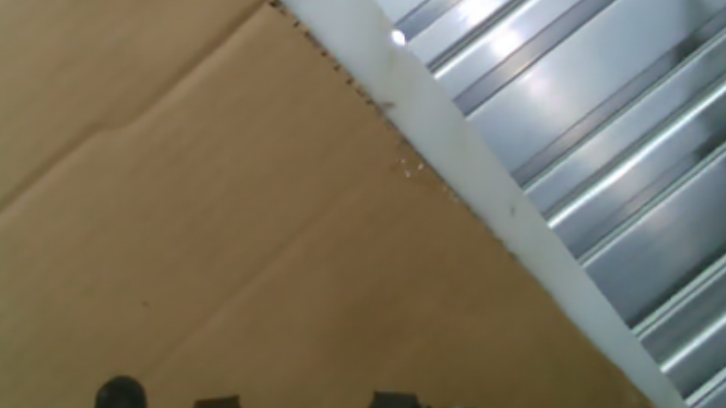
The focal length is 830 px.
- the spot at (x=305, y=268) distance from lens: 34 cm
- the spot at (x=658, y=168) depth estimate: 37 cm
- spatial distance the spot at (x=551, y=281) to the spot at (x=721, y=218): 8 cm
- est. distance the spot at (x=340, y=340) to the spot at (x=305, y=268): 3 cm
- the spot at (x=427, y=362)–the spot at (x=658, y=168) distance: 13 cm
